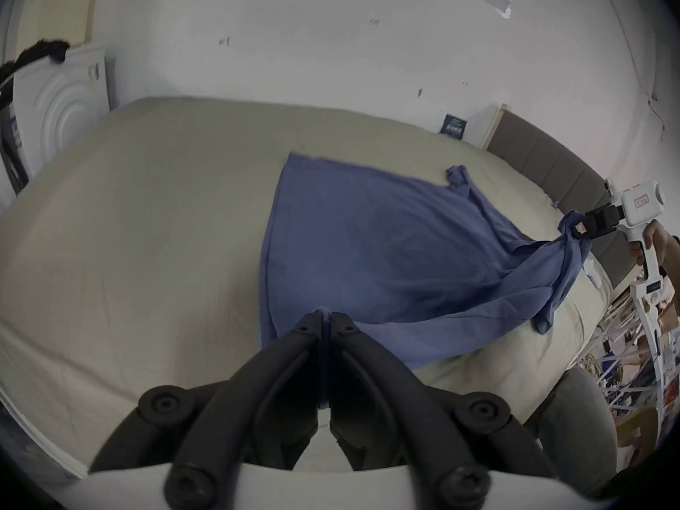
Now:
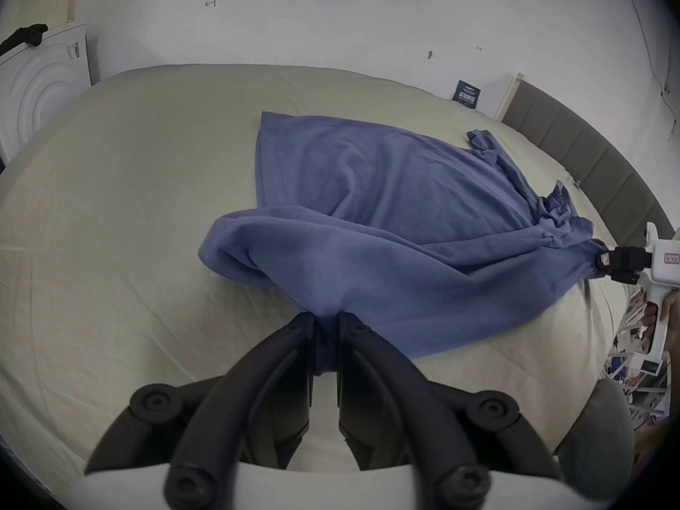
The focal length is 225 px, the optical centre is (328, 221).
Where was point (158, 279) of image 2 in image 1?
[231, 283]
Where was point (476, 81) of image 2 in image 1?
[463, 113]
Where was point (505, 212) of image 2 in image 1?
[469, 237]
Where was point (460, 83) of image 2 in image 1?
[448, 116]
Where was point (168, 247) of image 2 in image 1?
[235, 262]
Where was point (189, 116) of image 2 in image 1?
[224, 159]
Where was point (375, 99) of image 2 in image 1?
[370, 142]
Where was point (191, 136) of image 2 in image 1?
[231, 179]
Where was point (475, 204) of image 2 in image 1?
[444, 232]
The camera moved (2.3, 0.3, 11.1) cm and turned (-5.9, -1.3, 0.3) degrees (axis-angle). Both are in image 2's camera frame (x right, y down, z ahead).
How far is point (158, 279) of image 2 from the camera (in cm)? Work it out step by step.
Match in image 1: (231, 283)
Lens distortion: too large to triangulate
Depth by eye ≈ 13.4 cm
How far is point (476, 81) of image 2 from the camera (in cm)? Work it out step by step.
Match in image 1: (463, 113)
Lens distortion: too large to triangulate
Depth by eye ≈ 89.0 cm
